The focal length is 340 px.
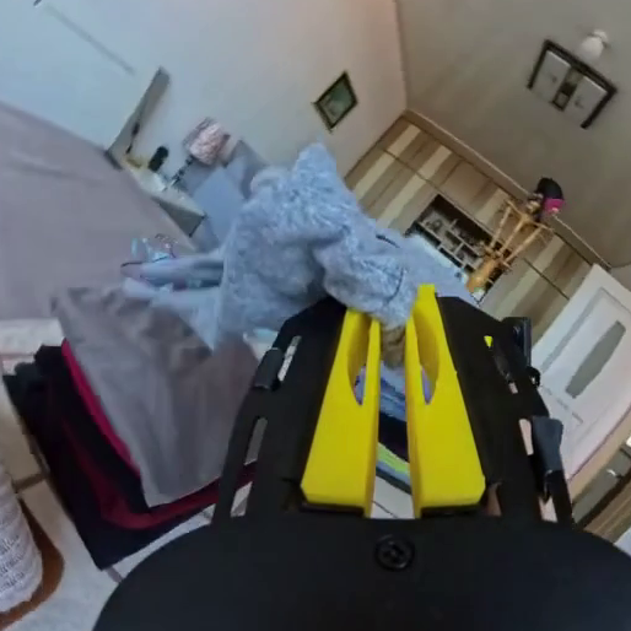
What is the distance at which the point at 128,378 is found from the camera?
1.240 ft

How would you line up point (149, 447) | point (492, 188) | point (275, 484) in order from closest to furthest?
point (275, 484) → point (149, 447) → point (492, 188)

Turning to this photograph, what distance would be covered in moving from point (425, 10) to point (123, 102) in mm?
2576

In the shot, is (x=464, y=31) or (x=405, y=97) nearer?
(x=464, y=31)

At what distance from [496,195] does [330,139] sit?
2.235m

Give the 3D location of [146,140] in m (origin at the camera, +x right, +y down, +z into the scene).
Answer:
(-1.189, -1.138, 2.030)

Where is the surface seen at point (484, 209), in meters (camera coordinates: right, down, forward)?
(2.137, -1.360, 3.901)

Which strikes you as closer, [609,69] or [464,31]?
[609,69]

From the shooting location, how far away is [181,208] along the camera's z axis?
2.123m

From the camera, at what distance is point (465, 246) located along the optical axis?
425.5 centimetres

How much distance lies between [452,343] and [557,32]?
273.4 centimetres

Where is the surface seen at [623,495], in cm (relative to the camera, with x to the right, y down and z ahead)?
(323.5, 210.6, 247.7)

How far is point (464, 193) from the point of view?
13.065ft

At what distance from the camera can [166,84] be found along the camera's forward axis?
1.820m

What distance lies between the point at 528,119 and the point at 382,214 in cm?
220.0

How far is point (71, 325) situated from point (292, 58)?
2.864 meters

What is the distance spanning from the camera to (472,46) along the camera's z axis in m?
2.180

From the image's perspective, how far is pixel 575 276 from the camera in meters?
3.525

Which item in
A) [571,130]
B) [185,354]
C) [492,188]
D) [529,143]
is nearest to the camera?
[185,354]

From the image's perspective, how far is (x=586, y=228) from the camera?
3.087 meters

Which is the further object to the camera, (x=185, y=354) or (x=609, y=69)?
(x=609, y=69)

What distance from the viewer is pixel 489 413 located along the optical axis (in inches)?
2.83

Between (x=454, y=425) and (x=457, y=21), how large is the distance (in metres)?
3.324
